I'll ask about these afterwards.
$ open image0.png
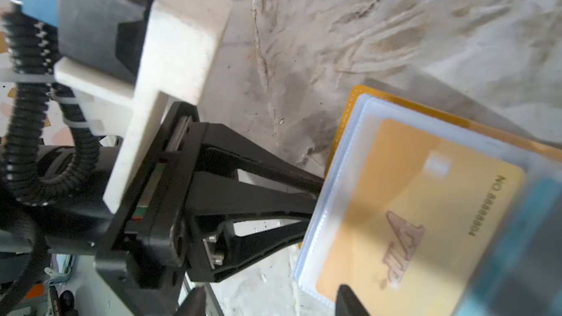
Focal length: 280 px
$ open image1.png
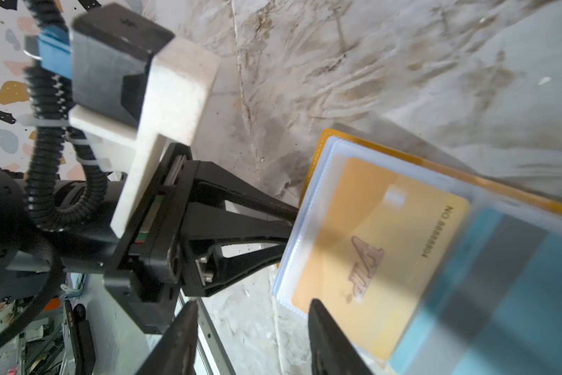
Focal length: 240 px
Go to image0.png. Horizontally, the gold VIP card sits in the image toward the right.
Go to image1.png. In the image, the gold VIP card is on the right.
